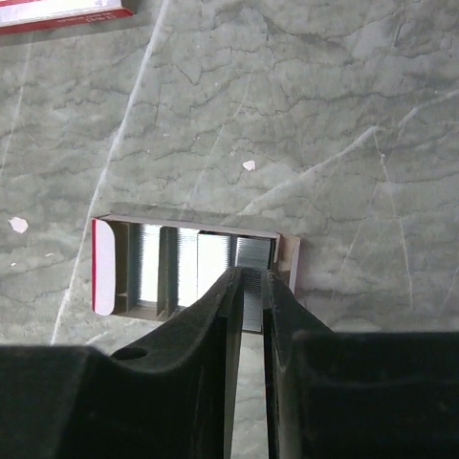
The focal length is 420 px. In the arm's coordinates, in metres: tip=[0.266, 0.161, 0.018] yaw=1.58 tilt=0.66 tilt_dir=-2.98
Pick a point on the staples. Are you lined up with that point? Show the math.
Staples: pixel (187, 264)
Going straight down, the gripper lands at: (257, 268)
Gap right in the image: about -0.026 m
Gap up in the image: about 0.002 m
Image right, in the arm's axes = (cos(yaw), sin(yaw)) = (cos(1.58), sin(1.58)) = (-0.009, 1.000)
Image up, in the arm's axes = (-sin(yaw), cos(yaw)) = (-1.000, -0.009)
Move = gap right * image right + gap up * image up = -0.026 * (-0.009, 1.000) + 0.002 * (-1.000, -0.009) = (-0.002, -0.026) m
New position = tip + move = (0.266, 0.161) + (-0.002, -0.026) = (0.264, 0.135) m
Length of the move = sqrt((-0.002)^2 + (-0.026)^2) = 0.026 m
Lined up (within 0.02 m)? 0.026 >= 0.02, so no
